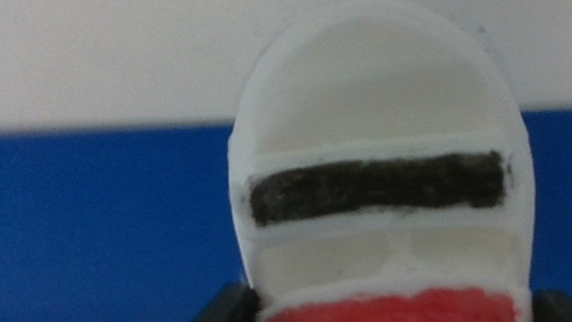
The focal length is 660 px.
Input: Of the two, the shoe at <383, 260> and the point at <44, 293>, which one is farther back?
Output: The point at <44, 293>
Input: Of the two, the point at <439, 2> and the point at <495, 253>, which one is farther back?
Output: The point at <439, 2>
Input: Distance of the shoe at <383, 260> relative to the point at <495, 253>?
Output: ~20 millimeters
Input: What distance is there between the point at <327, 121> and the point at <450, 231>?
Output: ~28 millimeters
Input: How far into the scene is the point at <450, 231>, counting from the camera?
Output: ~109 millimeters
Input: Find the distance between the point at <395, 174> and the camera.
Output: ~109 millimeters
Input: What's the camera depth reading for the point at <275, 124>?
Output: ~115 millimeters
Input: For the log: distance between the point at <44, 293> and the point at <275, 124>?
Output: ~119 millimeters
